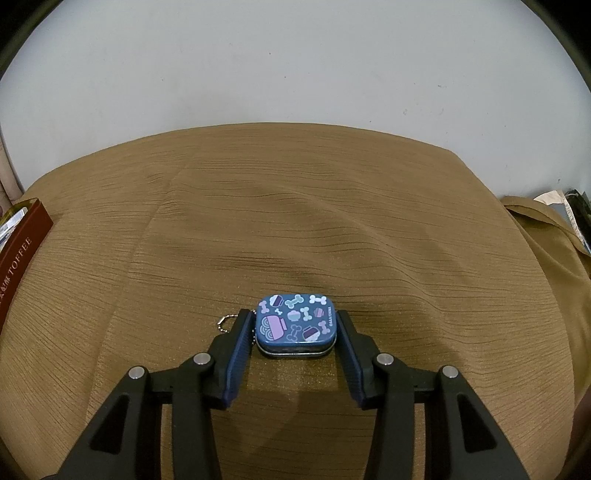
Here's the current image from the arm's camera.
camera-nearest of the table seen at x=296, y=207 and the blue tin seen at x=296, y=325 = blue tin
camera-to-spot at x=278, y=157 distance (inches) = 9
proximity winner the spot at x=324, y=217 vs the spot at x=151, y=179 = spot at x=324, y=217
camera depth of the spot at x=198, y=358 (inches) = 3
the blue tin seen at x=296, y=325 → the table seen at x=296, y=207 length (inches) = 4
